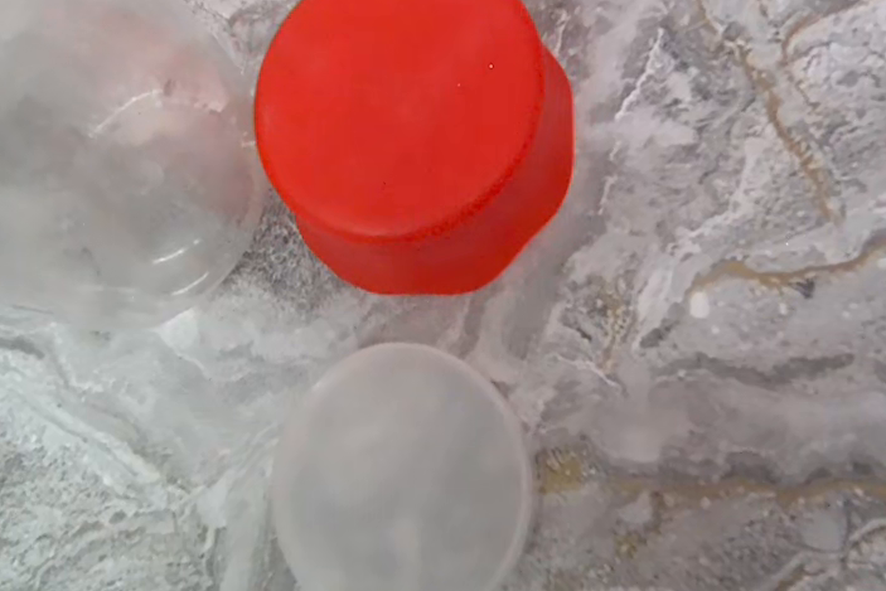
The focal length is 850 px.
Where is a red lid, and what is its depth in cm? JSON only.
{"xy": [415, 95], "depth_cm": 17.9}
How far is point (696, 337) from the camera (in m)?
0.18
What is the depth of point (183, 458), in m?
0.20
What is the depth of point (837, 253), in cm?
17.7
